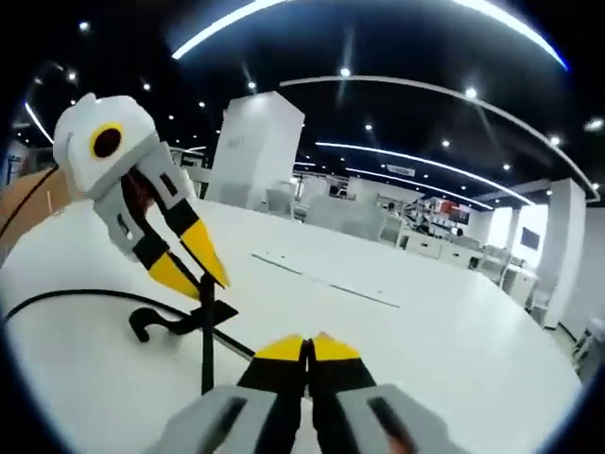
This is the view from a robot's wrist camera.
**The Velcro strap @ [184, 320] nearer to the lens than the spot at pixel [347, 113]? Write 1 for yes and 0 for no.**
1

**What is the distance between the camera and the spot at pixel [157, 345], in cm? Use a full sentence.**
Looking through the camera, the spot at pixel [157, 345] is about 11.4 centimeters away.

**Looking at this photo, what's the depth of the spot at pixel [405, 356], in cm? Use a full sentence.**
The distance from the camera to the spot at pixel [405, 356] is 16.4 centimeters.

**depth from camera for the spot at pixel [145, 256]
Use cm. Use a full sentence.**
The distance between the lens and the spot at pixel [145, 256] is 10.5 centimeters.

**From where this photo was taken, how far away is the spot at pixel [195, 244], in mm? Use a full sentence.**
Along the camera's viewing axis, the spot at pixel [195, 244] is 120 millimeters out.

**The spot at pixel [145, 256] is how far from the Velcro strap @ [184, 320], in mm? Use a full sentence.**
The Velcro strap @ [184, 320] and the spot at pixel [145, 256] are 80 millimeters apart.

